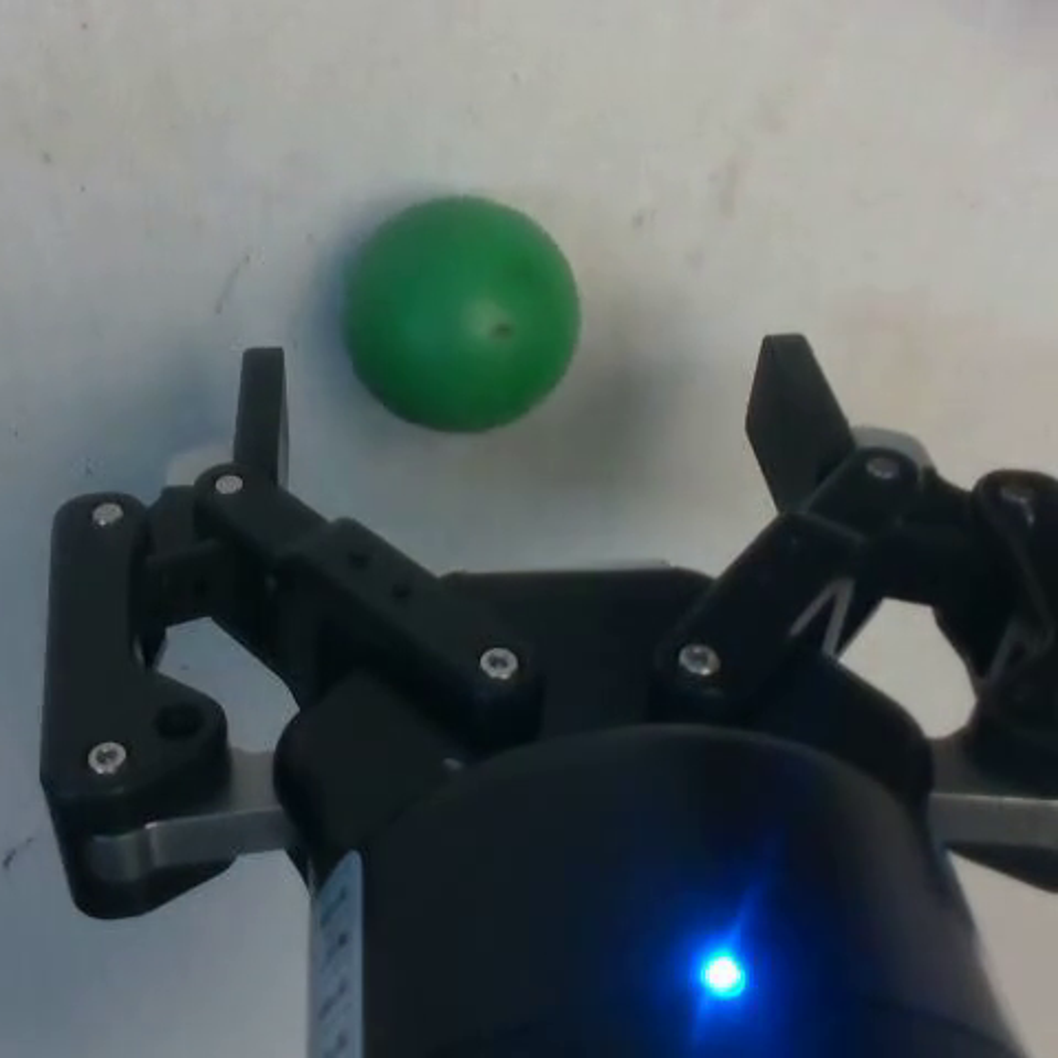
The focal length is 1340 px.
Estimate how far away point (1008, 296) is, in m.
0.276
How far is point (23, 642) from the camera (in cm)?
31.5
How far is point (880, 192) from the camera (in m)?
0.261
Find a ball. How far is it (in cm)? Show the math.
Position in the image: (461, 311)
Edge pixels: (342, 312), (580, 312)
Apparent span = 580 − 342 = 238 px
Physical span ≈ 4.3 cm
Depth = focal length × physical span ÷ apparent span = 1340 × 4.3 ÷ 238 = 24.2 cm
